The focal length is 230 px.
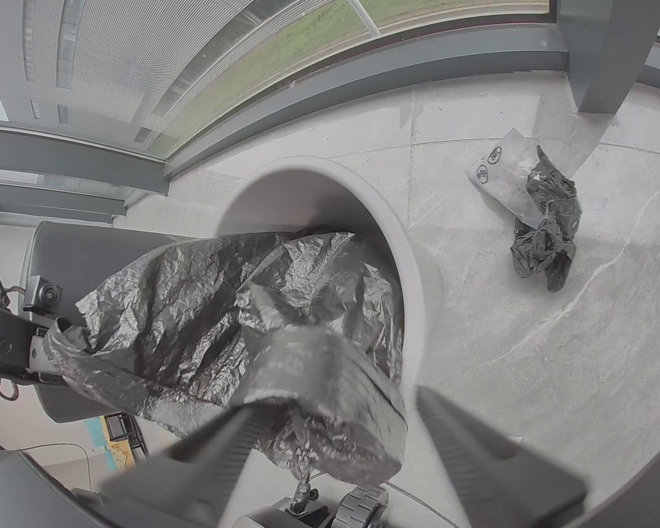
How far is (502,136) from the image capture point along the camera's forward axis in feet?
0.880

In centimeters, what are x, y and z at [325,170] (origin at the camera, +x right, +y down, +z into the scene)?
(-0.3, -5.8, 14.3)

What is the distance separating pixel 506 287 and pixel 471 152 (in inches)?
7.90

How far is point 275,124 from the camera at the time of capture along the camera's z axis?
538mm

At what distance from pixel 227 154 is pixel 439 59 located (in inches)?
25.21

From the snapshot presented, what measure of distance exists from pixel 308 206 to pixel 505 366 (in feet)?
1.074

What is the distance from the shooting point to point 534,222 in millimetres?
213

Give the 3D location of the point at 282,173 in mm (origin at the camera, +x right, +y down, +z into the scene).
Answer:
(-36, -69, 172)

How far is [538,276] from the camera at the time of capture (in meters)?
0.242

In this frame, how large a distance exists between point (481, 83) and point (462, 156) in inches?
5.51

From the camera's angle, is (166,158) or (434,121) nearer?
(434,121)

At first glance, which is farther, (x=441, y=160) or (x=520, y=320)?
(x=441, y=160)

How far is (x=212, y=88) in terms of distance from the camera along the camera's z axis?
0.498 m

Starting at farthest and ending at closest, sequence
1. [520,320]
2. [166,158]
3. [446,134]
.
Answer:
[166,158]
[446,134]
[520,320]

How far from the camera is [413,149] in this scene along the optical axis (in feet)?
1.144

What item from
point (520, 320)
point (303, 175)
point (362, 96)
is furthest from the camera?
point (362, 96)

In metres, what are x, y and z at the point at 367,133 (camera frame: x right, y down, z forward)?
(0.067, -0.241, 0.399)

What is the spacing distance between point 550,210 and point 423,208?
179 mm

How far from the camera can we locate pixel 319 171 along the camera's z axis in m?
0.146

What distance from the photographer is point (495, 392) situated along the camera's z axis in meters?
0.261

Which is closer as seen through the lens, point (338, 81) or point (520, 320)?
point (520, 320)

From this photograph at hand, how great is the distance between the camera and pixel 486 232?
0.285m

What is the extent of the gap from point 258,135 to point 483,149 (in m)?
0.552
